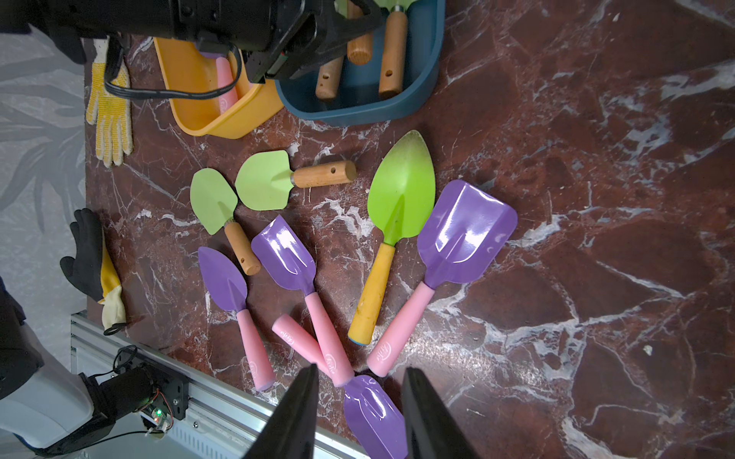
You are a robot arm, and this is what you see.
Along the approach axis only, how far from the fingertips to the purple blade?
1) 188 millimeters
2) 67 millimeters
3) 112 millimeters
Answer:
3) 112 millimeters
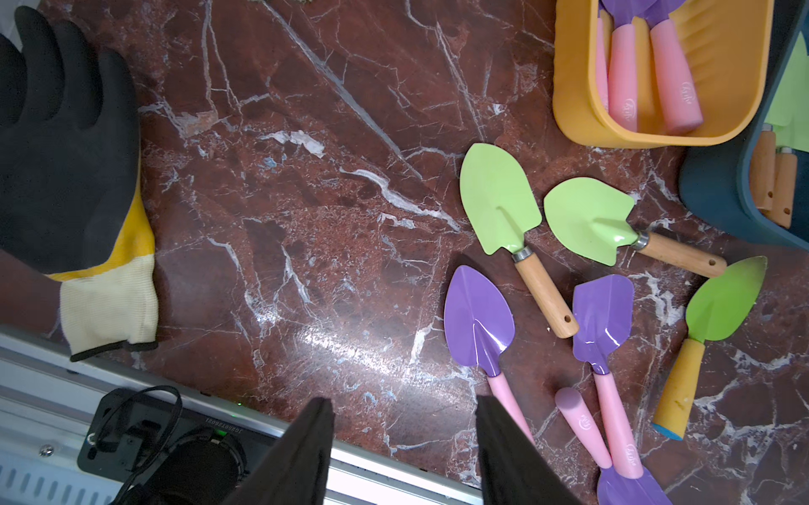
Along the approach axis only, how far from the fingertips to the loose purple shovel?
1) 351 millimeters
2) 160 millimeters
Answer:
2) 160 millimeters
